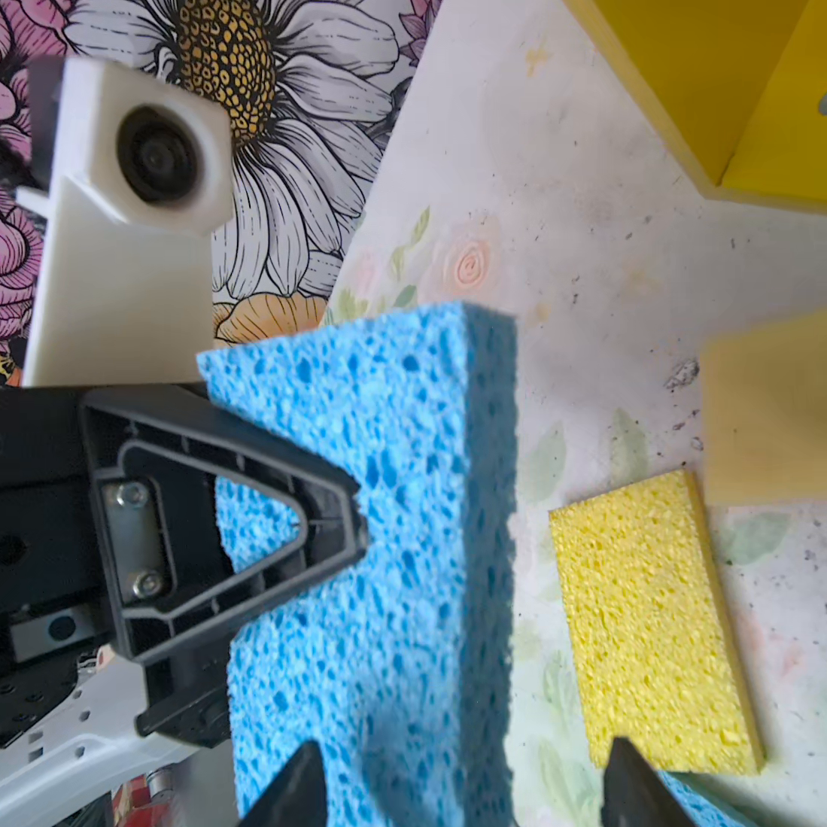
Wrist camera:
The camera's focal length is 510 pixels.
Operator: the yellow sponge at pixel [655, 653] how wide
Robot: ~0.076 metres
